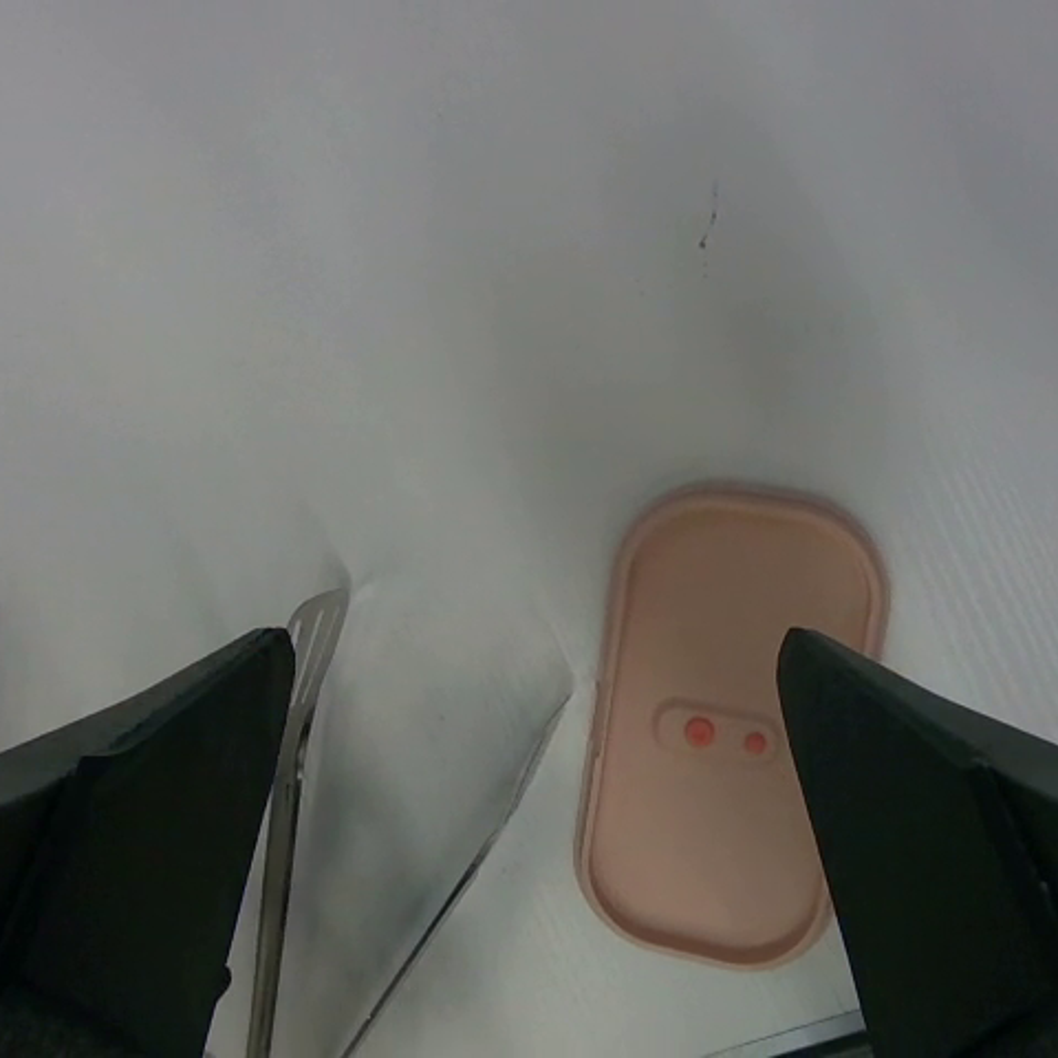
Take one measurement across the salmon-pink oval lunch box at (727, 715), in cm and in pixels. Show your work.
Actual size ≈ 18.6 cm
Edge pixels: (683, 952), (768, 495)
Size in pixels = sqrt((768 - 683)^2 + (952 - 495)^2) = 465 px
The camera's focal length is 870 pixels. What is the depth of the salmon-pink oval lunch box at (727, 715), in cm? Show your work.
Distance = focal length * actual size / size in pixels = 870 * 18.6 / 465 = 34.8 cm
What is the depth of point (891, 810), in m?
0.103
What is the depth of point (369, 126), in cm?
34.7
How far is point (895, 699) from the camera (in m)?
0.108
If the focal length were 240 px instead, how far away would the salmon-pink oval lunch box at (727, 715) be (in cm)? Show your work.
Distance = focal length * actual size / size in pixels = 240 * 18.6 / 465 = 9.6 cm
